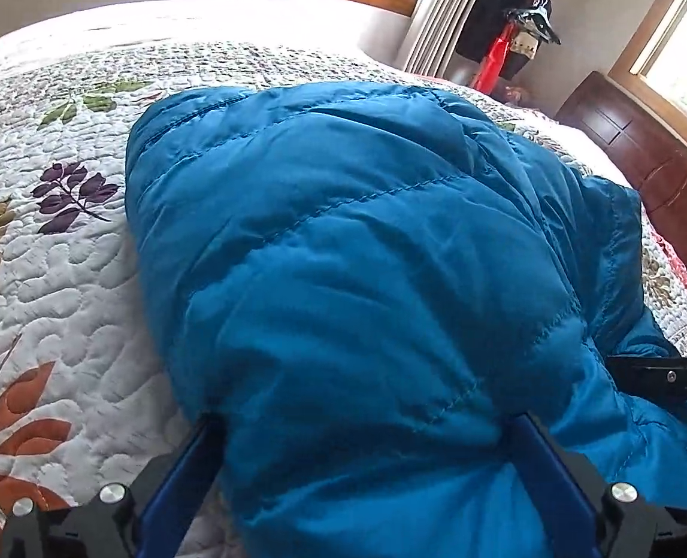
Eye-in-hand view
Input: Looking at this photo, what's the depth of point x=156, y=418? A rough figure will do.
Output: Roughly 0.13 metres.
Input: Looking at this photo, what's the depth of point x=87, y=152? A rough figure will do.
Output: Roughly 0.24 metres.
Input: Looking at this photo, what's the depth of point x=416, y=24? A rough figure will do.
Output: Roughly 1.73 metres.
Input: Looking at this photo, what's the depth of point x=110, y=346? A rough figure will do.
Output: Roughly 0.15 metres.
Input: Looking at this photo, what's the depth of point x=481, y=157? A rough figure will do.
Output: Roughly 0.15 metres.
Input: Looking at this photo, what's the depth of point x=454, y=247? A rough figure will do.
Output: Roughly 0.11 metres.
